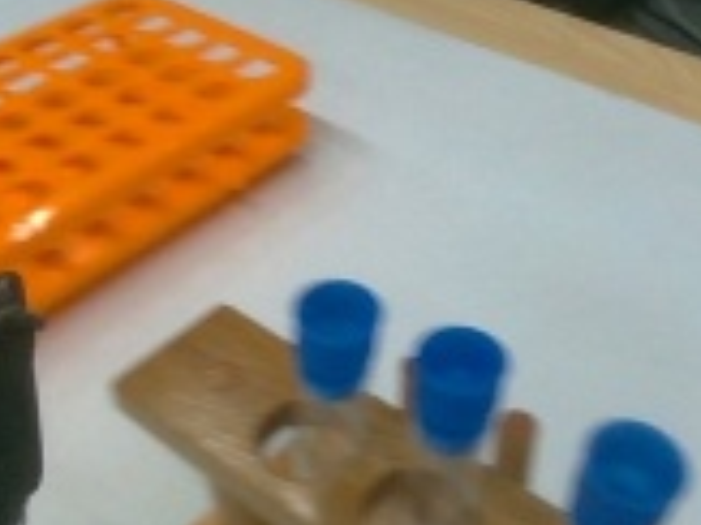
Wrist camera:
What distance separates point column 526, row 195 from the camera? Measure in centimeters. ~39.8 centimeters
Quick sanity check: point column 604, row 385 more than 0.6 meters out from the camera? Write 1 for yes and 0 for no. 0
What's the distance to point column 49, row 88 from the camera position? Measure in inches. ~15.2 inches
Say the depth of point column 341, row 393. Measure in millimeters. ~175 millimeters
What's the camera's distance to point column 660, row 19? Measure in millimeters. ~1846 millimeters
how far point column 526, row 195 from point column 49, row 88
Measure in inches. ~8.0 inches
